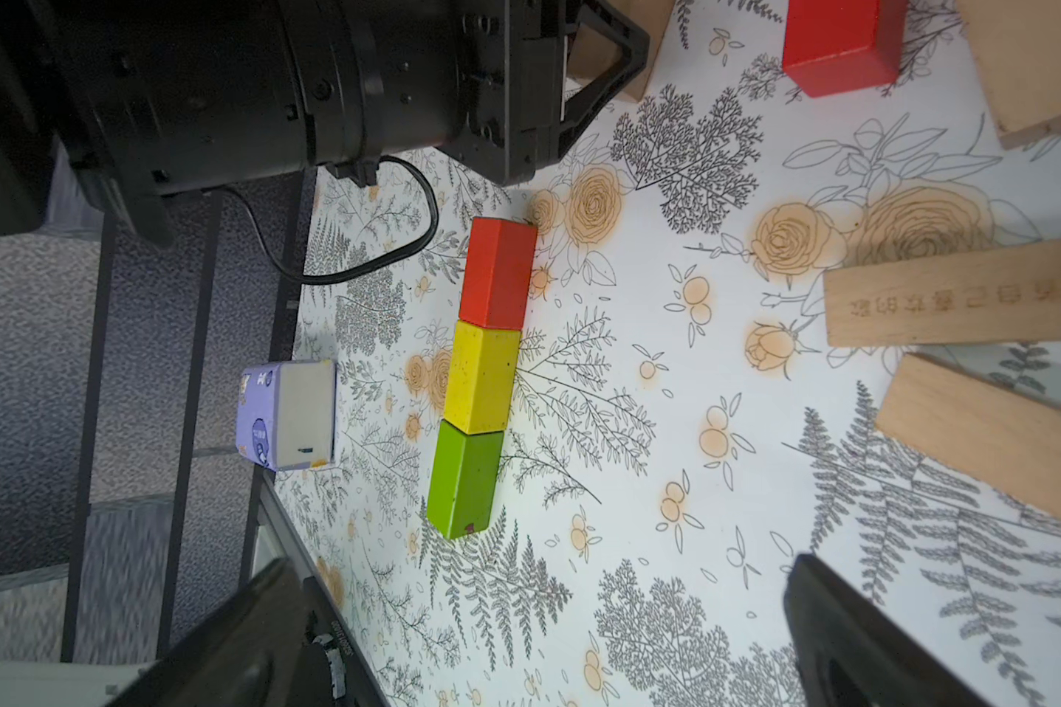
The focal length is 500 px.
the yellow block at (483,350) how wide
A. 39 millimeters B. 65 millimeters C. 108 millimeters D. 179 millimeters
A. 39 millimeters

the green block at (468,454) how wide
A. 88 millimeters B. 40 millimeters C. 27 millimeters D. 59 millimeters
B. 40 millimeters

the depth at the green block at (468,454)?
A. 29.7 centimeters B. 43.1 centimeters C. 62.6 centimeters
A. 29.7 centimeters

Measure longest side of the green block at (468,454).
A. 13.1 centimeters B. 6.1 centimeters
B. 6.1 centimeters

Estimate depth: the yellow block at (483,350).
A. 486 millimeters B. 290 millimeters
B. 290 millimeters

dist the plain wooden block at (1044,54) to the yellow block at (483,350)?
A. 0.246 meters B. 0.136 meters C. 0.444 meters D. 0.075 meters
A. 0.246 meters

